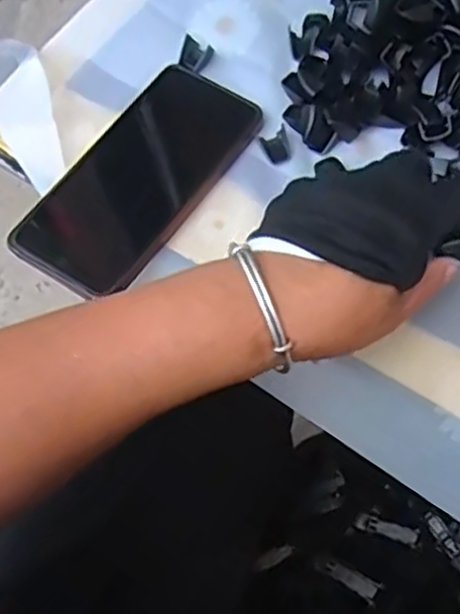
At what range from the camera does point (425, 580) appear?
1.844 ft

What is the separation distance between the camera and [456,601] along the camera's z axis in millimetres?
565

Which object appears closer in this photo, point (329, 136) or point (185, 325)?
point (185, 325)

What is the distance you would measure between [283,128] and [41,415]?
0.251 metres

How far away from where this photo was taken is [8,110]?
48.1cm

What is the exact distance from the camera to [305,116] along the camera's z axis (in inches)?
17.53

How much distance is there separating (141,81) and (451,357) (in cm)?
27.2

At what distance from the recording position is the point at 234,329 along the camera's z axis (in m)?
0.303

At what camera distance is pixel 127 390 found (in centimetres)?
30.0

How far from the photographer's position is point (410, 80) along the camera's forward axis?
448 mm

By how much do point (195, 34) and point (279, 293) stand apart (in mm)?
263

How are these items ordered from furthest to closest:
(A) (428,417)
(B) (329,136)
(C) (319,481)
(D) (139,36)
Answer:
(C) (319,481) → (D) (139,36) → (B) (329,136) → (A) (428,417)

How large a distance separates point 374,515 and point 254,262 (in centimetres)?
35.9

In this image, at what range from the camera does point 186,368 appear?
0.993 feet

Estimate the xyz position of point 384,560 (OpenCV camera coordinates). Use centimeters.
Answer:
(13.5, 22.2, 56.9)

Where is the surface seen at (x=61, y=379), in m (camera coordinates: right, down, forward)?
(-0.071, 0.032, 0.299)

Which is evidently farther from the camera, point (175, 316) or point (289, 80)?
point (289, 80)

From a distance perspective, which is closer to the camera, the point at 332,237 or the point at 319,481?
the point at 332,237

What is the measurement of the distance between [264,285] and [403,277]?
6.6 centimetres

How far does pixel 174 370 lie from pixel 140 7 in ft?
1.053

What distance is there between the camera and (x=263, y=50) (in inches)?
19.21

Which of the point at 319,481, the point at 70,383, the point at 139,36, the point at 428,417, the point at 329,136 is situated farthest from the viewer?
the point at 319,481

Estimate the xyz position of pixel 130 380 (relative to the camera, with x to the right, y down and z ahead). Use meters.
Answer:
(-0.042, 0.032, 0.300)
